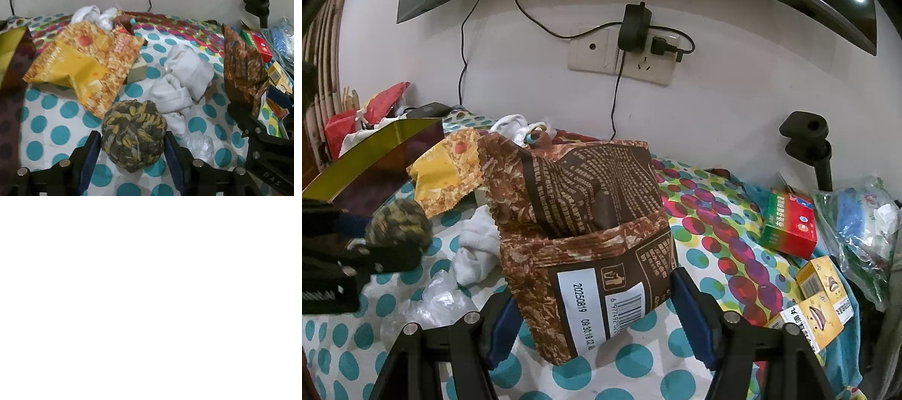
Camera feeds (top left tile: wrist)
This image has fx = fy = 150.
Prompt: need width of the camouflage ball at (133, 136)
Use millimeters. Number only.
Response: 45

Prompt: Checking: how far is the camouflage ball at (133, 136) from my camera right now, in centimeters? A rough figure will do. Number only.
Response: 9

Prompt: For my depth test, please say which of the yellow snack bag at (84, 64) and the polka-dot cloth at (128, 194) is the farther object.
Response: yellow snack bag

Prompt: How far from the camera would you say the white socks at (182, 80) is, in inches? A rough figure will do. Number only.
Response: 7

